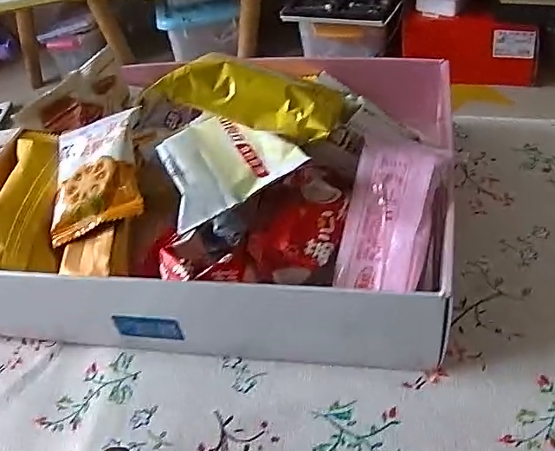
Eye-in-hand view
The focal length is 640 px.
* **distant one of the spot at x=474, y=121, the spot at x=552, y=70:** the spot at x=552, y=70
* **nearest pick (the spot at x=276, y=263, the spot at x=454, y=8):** the spot at x=276, y=263
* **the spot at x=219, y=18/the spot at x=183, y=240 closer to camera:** the spot at x=183, y=240
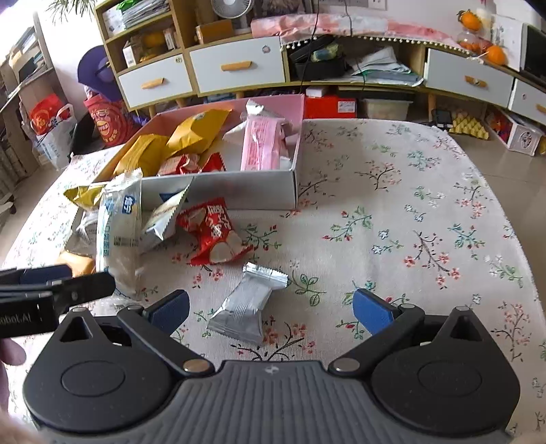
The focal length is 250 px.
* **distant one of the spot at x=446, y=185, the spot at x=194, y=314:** the spot at x=446, y=185
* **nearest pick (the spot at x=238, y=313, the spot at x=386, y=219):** the spot at x=238, y=313
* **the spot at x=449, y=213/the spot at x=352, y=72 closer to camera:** the spot at x=449, y=213
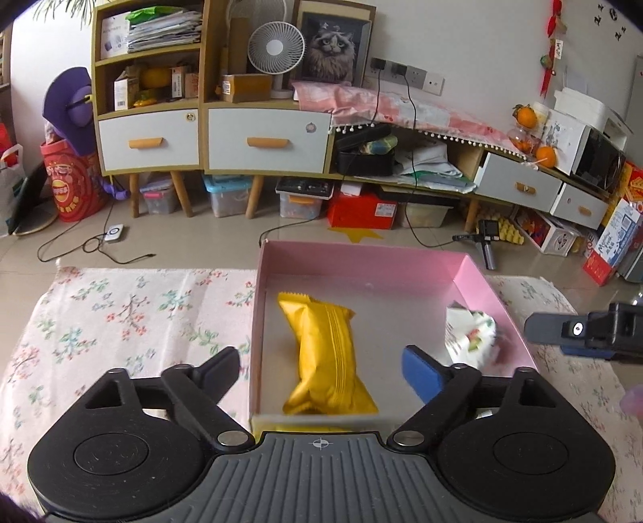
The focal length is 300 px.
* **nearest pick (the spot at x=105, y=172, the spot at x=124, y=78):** the spot at x=124, y=78
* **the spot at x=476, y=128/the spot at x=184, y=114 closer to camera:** the spot at x=184, y=114
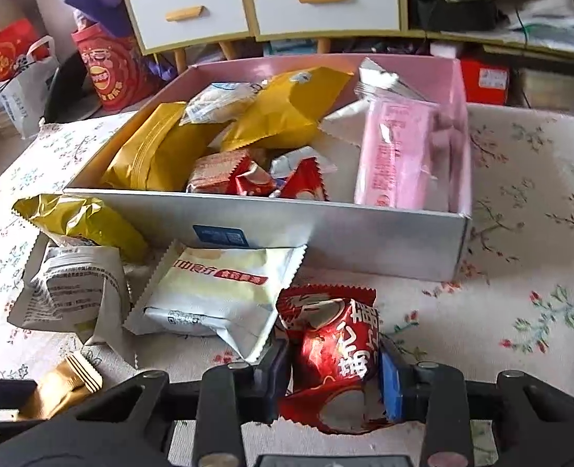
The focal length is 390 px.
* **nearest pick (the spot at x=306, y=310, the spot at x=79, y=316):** the spot at x=306, y=310
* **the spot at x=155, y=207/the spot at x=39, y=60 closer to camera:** the spot at x=155, y=207
